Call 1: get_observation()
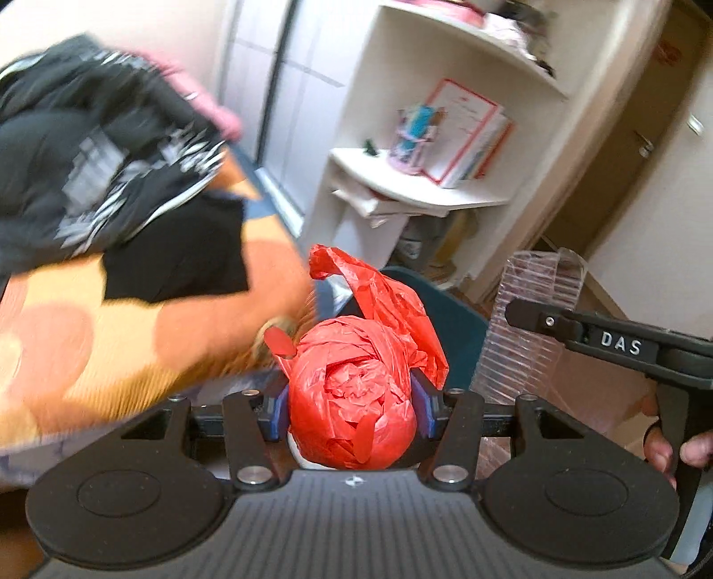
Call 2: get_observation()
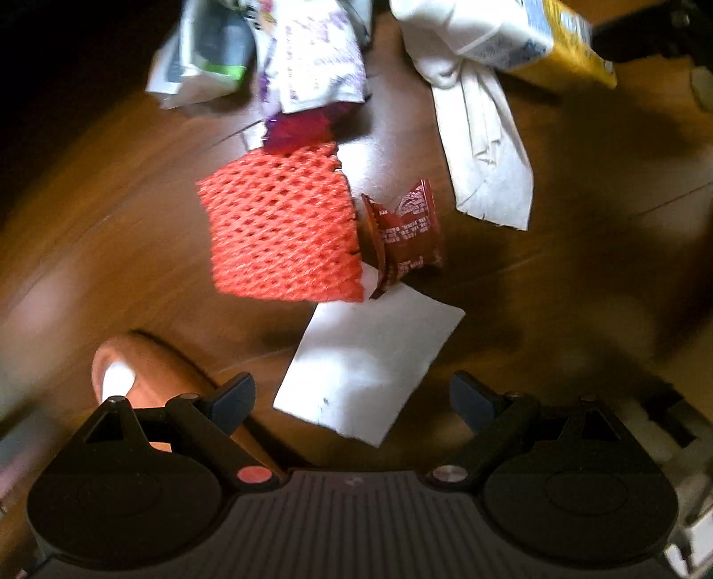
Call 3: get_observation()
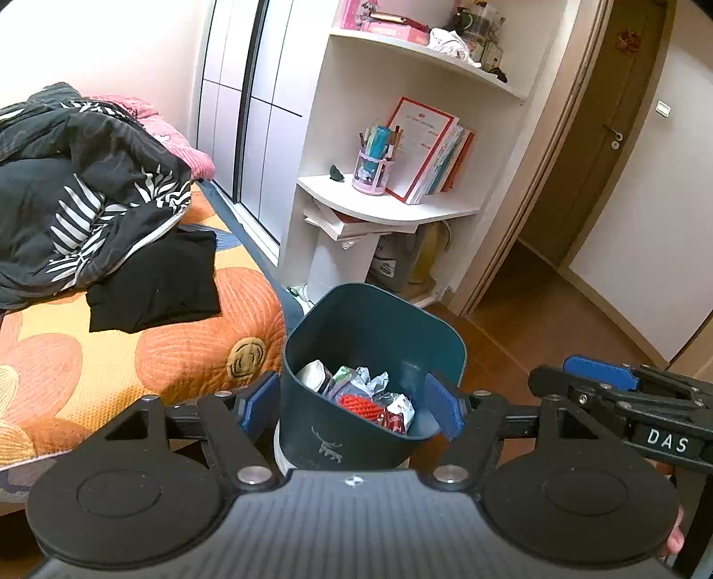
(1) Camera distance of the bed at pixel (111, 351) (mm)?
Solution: 388 millimeters
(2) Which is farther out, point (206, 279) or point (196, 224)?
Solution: point (196, 224)
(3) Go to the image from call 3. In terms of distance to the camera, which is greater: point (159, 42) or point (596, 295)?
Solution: point (596, 295)
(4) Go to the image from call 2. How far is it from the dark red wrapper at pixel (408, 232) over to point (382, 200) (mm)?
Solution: 24 millimeters
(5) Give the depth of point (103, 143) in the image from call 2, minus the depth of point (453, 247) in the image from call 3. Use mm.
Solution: -1002 millimeters
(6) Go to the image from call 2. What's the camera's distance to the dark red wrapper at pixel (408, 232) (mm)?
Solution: 183 millimeters
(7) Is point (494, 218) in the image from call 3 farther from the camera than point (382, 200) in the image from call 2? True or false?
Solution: true
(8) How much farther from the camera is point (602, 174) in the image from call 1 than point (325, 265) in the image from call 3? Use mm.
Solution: 496 millimeters
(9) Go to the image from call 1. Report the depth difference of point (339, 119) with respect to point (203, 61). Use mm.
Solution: -492 millimeters
